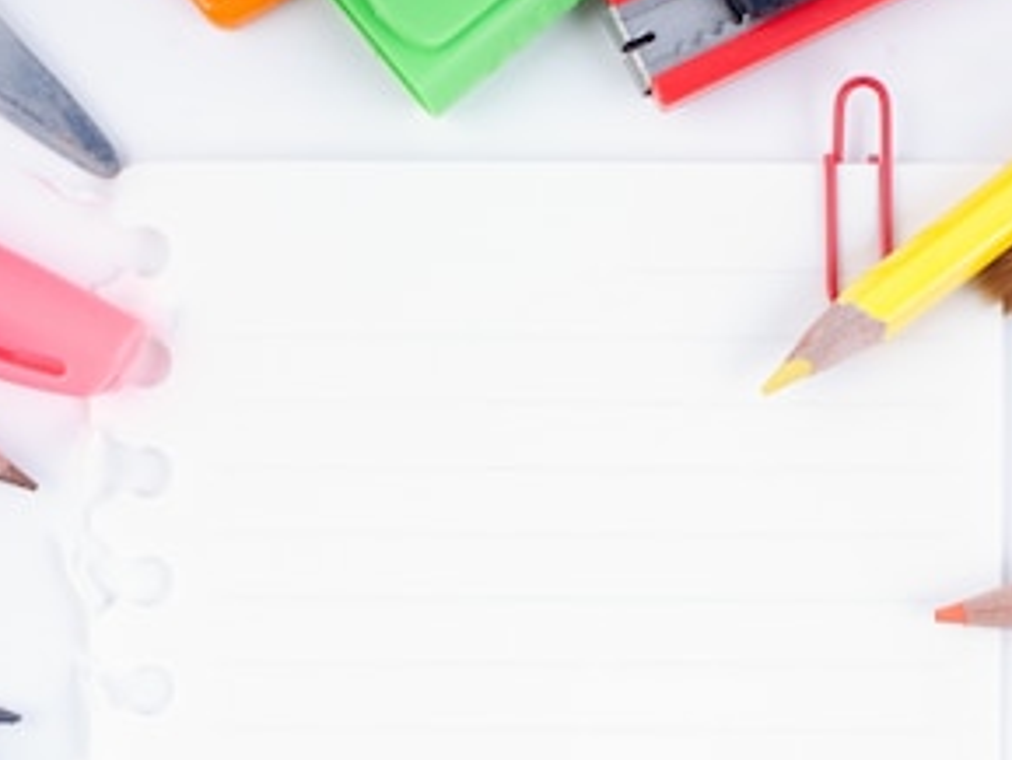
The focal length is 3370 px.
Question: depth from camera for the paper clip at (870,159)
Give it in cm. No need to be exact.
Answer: approx. 40 cm

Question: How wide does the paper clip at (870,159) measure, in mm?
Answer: approx. 8 mm

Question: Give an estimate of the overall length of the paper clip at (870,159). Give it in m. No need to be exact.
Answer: approx. 0.03 m

